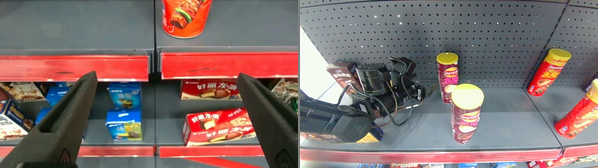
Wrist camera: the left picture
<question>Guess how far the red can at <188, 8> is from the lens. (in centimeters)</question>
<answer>26.6 centimeters</answer>
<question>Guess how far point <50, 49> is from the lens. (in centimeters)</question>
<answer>28.6 centimeters</answer>
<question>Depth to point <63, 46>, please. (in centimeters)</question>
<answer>29.1 centimeters</answer>
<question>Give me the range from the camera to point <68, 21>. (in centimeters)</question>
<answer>33.0 centimeters</answer>
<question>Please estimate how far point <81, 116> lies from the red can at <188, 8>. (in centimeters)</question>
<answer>23.2 centimeters</answer>
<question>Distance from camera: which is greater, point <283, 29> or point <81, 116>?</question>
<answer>point <283, 29></answer>
